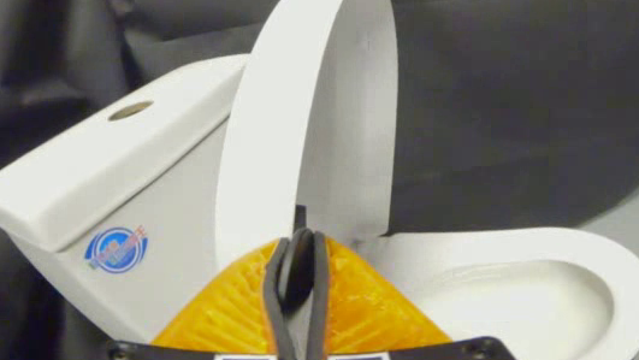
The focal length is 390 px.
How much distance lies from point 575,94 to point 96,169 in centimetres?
75.6

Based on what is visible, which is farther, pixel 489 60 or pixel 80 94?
pixel 489 60

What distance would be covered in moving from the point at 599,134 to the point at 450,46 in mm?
416

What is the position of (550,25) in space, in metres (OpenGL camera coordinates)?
(0.402, 0.275, -0.541)

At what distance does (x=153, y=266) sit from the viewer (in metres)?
0.275

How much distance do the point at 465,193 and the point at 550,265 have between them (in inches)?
14.16

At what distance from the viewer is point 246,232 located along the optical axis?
0.474 ft

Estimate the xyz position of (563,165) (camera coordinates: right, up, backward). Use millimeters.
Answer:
(506, 6, -714)

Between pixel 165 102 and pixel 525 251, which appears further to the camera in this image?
pixel 525 251

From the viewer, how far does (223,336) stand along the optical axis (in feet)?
0.301

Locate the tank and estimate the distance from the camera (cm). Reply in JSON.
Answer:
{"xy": [106, 157], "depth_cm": 24.4}

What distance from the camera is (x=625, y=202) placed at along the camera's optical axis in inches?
31.73

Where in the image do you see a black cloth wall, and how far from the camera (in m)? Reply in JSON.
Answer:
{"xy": [563, 7], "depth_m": 0.519}

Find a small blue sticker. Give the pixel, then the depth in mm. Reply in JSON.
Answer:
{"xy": [118, 248], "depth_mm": 245}

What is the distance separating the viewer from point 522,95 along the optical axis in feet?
2.039

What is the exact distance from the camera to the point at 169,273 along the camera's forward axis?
290 millimetres

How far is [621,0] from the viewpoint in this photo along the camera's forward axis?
49.7 centimetres

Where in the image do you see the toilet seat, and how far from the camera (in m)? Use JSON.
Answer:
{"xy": [613, 272], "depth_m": 0.335}

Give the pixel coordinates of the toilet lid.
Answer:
(311, 117)

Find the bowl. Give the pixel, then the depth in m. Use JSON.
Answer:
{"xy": [514, 310], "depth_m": 0.415}

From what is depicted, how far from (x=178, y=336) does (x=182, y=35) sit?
60.1 centimetres

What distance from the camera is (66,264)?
0.207 meters
